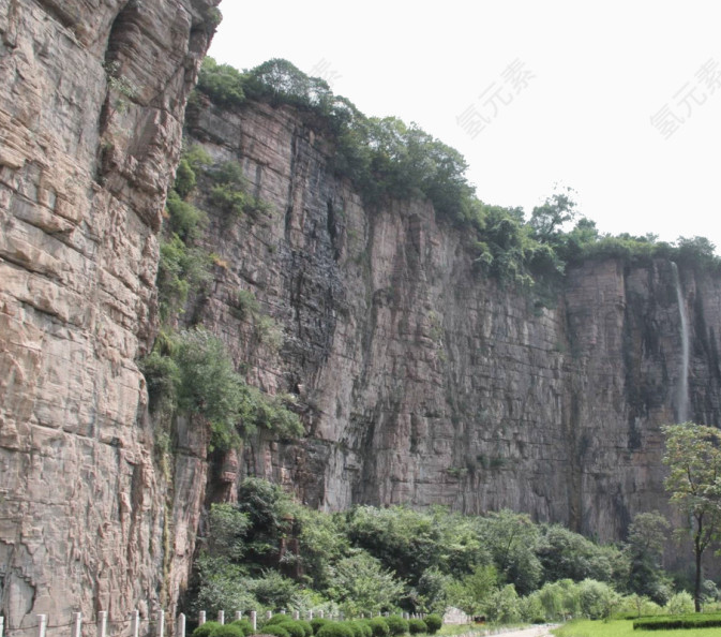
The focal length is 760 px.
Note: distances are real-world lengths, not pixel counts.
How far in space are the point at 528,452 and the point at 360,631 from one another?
28.9m

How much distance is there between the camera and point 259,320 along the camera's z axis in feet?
105

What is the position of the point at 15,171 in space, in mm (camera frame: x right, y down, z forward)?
(-6667, -2848, 14727)

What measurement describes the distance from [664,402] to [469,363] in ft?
47.4

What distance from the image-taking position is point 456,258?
45424 millimetres

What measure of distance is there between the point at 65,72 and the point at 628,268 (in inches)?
1740

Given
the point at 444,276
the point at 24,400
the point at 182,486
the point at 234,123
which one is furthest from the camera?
the point at 444,276

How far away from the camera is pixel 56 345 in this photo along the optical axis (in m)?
15.5

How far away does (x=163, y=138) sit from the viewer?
20239 mm

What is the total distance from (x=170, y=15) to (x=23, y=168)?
7.57 meters

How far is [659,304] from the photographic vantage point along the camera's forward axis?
52.0 metres

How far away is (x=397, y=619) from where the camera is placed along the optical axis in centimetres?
2275

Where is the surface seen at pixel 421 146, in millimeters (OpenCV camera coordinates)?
(3275, -9215, 40696)

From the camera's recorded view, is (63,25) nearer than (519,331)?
Yes

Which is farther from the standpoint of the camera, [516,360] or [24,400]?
[516,360]

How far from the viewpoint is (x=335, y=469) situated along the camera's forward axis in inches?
1406

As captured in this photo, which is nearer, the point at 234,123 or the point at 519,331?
the point at 234,123

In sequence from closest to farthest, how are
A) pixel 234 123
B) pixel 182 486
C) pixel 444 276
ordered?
pixel 182 486 < pixel 234 123 < pixel 444 276

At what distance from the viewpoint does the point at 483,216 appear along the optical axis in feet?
155

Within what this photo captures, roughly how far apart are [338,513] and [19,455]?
20476 millimetres

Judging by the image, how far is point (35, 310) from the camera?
1502cm

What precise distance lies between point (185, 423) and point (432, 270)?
23.6 m

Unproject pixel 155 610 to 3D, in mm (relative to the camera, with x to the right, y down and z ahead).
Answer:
(-4776, 6814, 17924)
